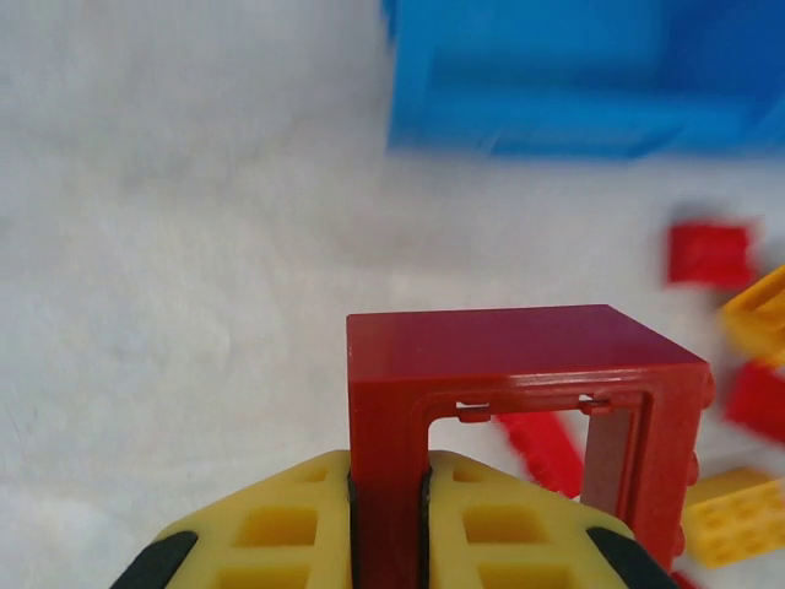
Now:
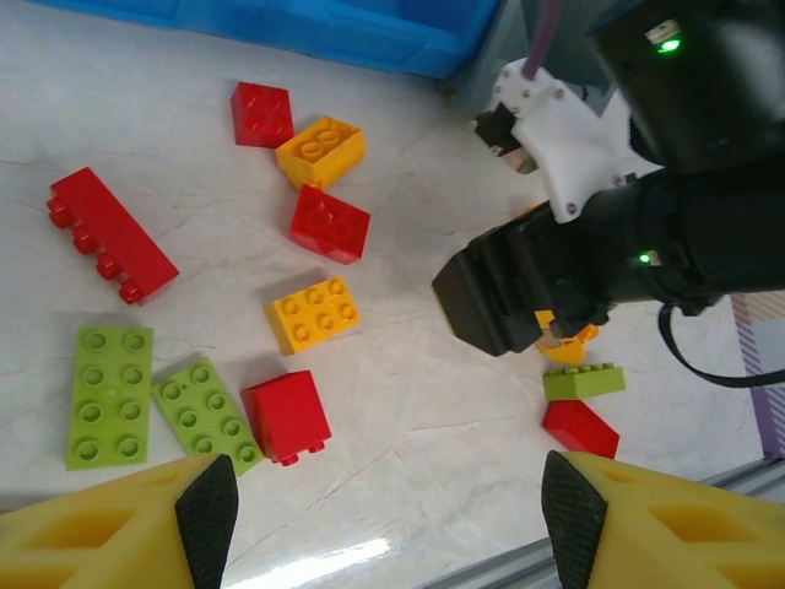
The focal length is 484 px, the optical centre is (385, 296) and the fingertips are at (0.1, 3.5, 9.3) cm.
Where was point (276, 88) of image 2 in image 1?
[731, 228]
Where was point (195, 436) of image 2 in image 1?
out of view
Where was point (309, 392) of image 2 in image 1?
out of view
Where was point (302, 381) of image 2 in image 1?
out of view
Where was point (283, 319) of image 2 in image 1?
[701, 532]
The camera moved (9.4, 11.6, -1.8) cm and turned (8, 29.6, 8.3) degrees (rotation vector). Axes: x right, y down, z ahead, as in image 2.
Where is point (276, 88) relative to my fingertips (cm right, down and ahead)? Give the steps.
Same point in image 1: (731, 228)
Lens distortion: small
Without the rotation = (731, 228) rotated by (-8, -29.6, -8.3) degrees = (428, 280)
Parallax in y = 280 - 88 = 192 px
Pixels from centre = 280 - 296 = -16 px
Depth = (focal length * move down - pixels from centre * move ahead) / parallax = (484 * 11.6 - (-16) * (-1.8)) / 192 = (5614.4 - 28.8) / 192 = 5585.6 / 192 = 29.1 cm
Right of the camera = (x - centre x) * depth / focal length = (276 - 385) * 29.1 / 484 = -6.6 cm
Down from the camera = (y - centre y) * depth / focal length = (88 - 296) * 29.1 / 484 = -12.5 cm
From the fingertips = (right, down, depth) - fingertips = (-6.6, -12.5, 29.1) - (0.1, 3.5, 9.3) = (-6.7, -16.0, 19.8) cm
Between the fingers? no
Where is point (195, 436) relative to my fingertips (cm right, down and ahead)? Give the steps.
Same point in image 1: out of view, so can't triangulate
Depth by eye ≈ 24.2 cm
Right of the camera = (x - centre x) * depth / focal length = (195 - 385) * 24.2 / 484 = -9.5 cm
Down from the camera = (y - centre y) * depth / focal length = (436 - 296) * 24.2 / 484 = 7.0 cm
From the fingertips = (right, down, depth) - fingertips = (-9.5, 7.0, 24.2) - (0.1, 3.5, 9.3) = (-9.6, 3.5, 14.9) cm
Between the fingers? no
